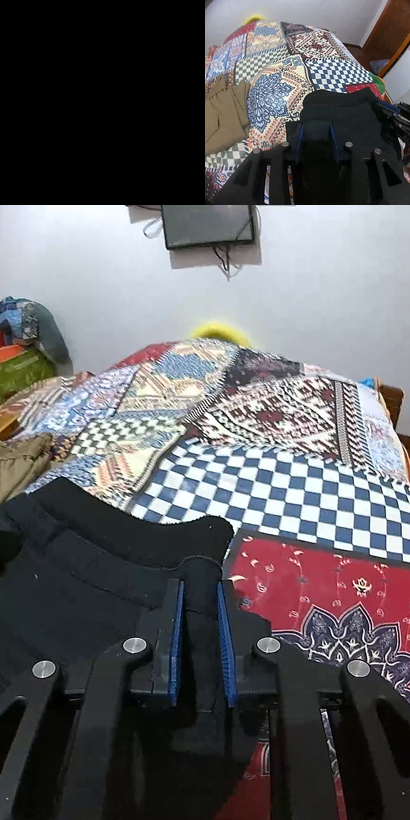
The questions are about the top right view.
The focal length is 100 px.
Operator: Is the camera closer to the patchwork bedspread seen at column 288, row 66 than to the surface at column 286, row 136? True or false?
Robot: false
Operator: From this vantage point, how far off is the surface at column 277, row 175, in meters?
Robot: 0.044 meters.
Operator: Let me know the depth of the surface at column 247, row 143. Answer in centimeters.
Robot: Looks like 14.4 centimeters.
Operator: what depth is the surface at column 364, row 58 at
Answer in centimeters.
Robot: Roughly 159.4 centimeters.
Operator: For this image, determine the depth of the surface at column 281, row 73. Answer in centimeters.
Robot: Roughly 21.4 centimeters from the viewpoint.
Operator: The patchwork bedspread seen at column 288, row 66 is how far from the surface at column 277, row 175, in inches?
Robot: Estimated: 9.2 inches.
